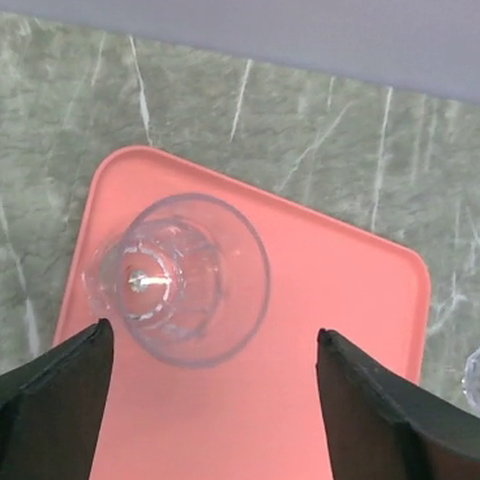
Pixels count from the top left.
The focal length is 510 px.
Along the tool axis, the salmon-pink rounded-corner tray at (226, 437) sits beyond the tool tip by 0.06 m.
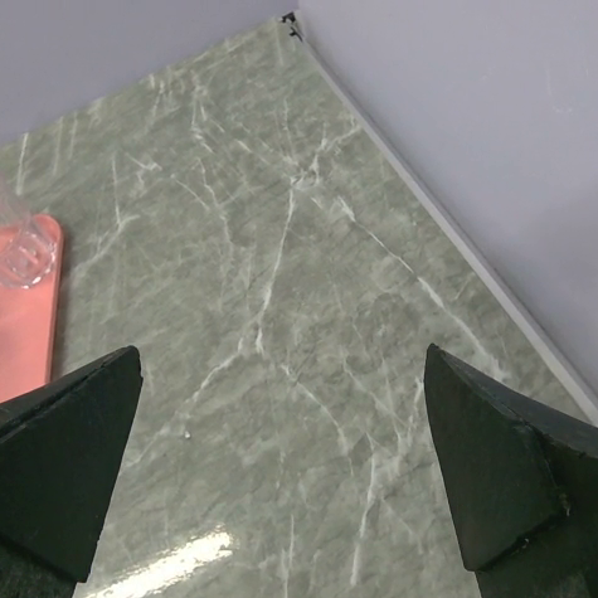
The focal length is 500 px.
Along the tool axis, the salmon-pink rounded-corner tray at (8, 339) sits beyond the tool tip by 0.17 m.
